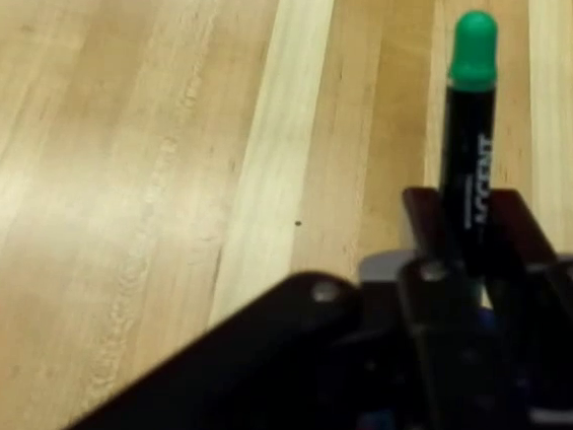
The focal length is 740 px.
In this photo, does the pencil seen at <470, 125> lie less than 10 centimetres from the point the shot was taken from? no
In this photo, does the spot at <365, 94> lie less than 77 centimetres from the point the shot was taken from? yes
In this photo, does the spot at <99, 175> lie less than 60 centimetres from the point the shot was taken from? yes
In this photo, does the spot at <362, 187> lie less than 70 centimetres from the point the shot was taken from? yes
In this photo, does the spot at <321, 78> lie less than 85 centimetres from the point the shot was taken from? yes
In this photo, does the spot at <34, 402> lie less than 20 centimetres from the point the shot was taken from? no
